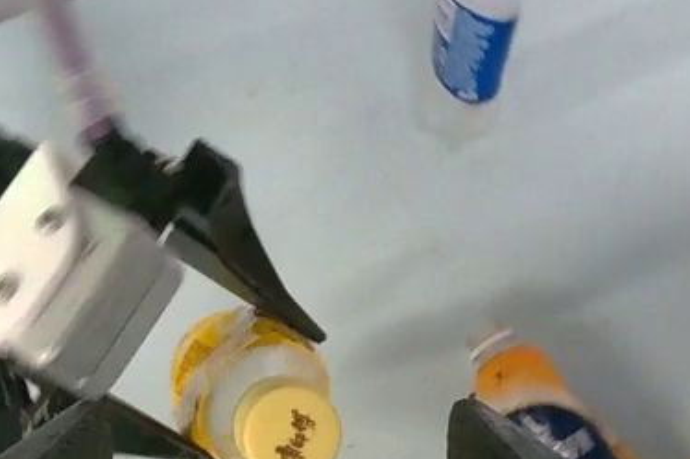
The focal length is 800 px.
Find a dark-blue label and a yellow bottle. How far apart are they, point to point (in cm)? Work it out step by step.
Dark-blue label: pixel (471, 50), depth: about 52.0 cm
Yellow bottle: pixel (248, 432), depth: about 22.9 cm
Gap in the image plane: about 24.8 cm
Depth gap = 52.0 - 22.9 = 29.1 cm
Straight-line distance = sqrt(gap in the image plane^2 + depth gap^2) = sqrt(24.8^2 + 29.1^2) = 38.2 cm
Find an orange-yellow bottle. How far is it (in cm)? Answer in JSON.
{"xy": [519, 386], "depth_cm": 47.3}
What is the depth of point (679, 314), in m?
0.549
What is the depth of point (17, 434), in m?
0.539
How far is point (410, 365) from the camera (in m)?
0.545
